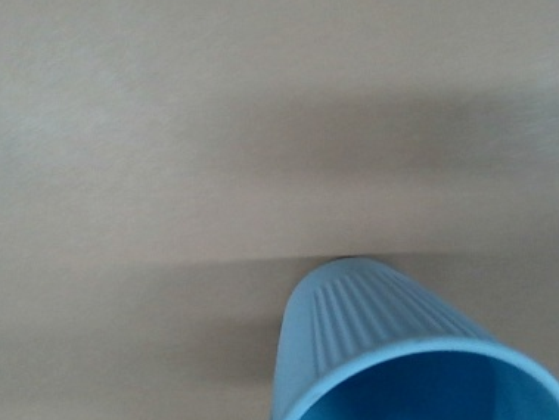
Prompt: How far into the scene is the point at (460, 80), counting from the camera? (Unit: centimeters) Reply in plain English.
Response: The distance from the camera to the point at (460, 80) comes out to 21.7 cm.

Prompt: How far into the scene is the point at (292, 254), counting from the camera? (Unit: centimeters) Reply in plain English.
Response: The distance from the camera to the point at (292, 254) comes out to 22.7 cm.

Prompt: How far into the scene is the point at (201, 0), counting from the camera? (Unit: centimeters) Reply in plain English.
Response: The distance from the camera to the point at (201, 0) comes out to 21.3 cm.

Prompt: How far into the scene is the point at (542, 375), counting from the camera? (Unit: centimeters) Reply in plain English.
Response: The distance from the camera to the point at (542, 375) comes out to 12.5 cm.

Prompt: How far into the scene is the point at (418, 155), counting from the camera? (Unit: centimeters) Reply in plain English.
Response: The distance from the camera to the point at (418, 155) comes out to 22.1 cm.

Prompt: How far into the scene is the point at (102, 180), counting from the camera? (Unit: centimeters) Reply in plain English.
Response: The distance from the camera to the point at (102, 180) comes out to 22.2 cm.

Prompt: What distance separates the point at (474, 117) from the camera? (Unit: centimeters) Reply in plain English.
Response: The distance between the lens and the point at (474, 117) is 21.9 cm.

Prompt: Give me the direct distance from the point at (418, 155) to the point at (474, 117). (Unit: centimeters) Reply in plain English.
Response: Between the point at (418, 155) and the point at (474, 117), the distance is 2.6 cm.

